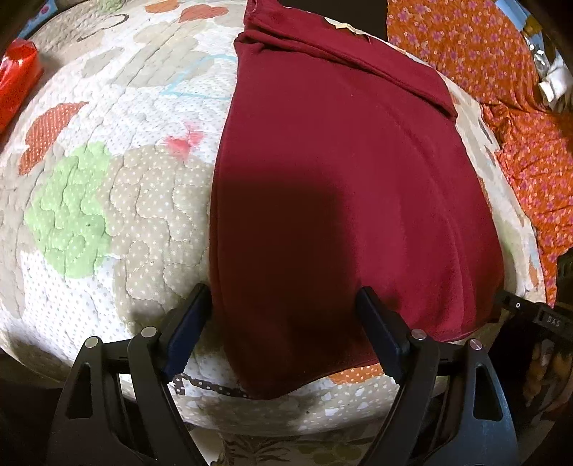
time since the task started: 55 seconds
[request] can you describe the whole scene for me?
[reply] a dark red cloth is spread out over a light quilted cover with green and rust colored patches. dark gripper fingers reach in from the bottom, and another dark mechanical part shows at the right edge. there's patterned orange-brown fabric in the upper right corner.
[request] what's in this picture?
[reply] a dark red piece of cloth, maybe a garment, lying on a pale quilted bedspread with colored patches, with black gripper fingers in front.
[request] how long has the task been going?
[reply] it's been going for 55 seconds.
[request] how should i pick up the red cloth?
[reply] pinch a loose edge or fold gently and lift it slowly so it doesn't drag the bedding along.
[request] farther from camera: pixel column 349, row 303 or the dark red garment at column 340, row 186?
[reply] the dark red garment at column 340, row 186
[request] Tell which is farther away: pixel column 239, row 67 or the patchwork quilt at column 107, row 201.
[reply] pixel column 239, row 67
